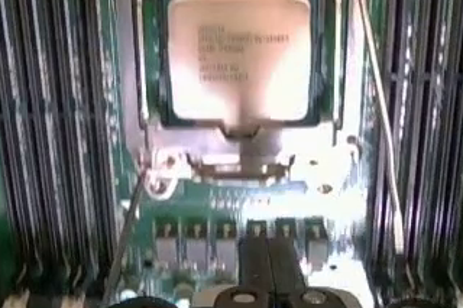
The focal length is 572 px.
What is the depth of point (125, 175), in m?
0.196
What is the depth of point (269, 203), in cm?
19.5
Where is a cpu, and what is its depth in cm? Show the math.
Pixel: (239, 57)
Endpoints: (168, 61), (310, 56)
Size in pixels = √((310 − 168)² + (61 − 56)²) = 142 px
True size ≈ 4.3 cm
Depth = focal length × true size / size in pixels = 572 × 4.3 / 142 = 17.3 cm
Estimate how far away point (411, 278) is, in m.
0.194
